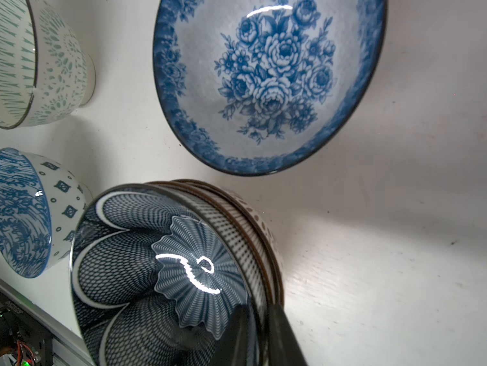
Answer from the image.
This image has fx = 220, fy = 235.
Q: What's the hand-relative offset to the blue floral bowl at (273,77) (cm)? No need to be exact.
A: Right 1 centimetre, up 9 centimetres and forward 10 centimetres
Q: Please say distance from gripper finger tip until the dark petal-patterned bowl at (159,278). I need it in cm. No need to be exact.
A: Around 8 centimetres
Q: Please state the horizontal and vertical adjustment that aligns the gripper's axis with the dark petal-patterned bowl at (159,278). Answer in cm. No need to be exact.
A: Left 6 centimetres and down 3 centimetres
